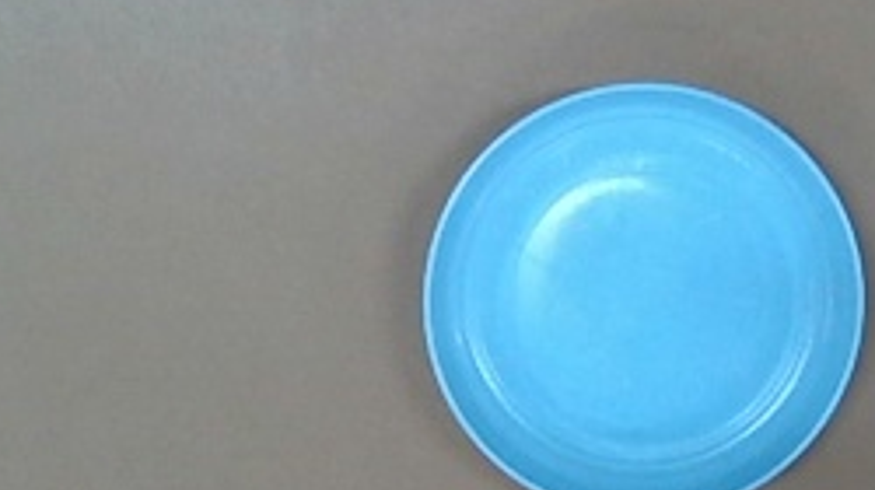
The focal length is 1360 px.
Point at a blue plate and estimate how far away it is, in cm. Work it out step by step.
Position in the image: (645, 299)
Edge pixels: (425, 302), (866, 302)
Size in the image = 866 - 425 = 441 px
True size ≈ 20.0 cm
Distance = focal length × true size / size in the image = 1360 × 20.0 / 441 = 61.7 cm
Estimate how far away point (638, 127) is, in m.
0.620
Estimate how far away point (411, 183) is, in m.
0.630
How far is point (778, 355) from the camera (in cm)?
64.0
